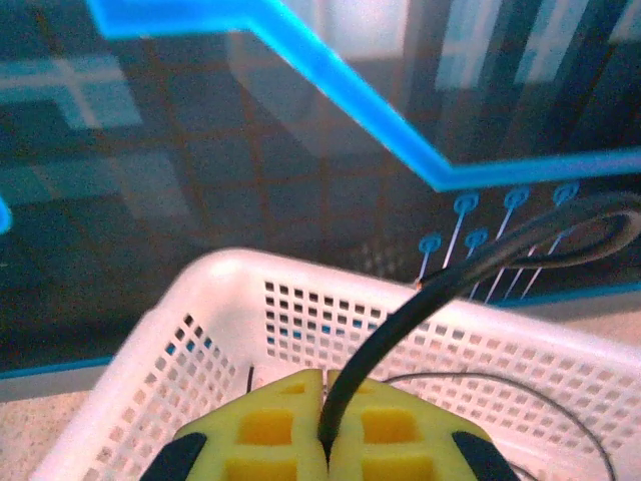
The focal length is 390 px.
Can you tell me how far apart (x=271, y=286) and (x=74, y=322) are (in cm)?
16.6

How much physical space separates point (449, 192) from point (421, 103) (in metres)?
0.073

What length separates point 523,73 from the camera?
0.201 metres

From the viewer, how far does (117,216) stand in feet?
0.768

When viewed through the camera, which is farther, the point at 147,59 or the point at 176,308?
the point at 176,308

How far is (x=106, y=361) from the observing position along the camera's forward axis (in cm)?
34.2

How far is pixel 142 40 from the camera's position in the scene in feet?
0.542

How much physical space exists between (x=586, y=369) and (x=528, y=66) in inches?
6.79

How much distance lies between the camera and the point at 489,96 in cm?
20.9

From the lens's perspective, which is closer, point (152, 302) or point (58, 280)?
point (58, 280)

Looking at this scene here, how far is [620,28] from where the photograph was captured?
190mm

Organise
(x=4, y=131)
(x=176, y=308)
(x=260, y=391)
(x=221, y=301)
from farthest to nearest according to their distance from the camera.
(x=221, y=301)
(x=176, y=308)
(x=4, y=131)
(x=260, y=391)

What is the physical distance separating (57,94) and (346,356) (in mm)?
230

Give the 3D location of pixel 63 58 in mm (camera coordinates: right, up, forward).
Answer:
(-110, 79, 166)

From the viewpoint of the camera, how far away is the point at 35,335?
308 millimetres

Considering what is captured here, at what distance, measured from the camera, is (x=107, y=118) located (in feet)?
0.617

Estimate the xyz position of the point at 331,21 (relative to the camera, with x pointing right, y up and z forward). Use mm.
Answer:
(4, 97, 170)
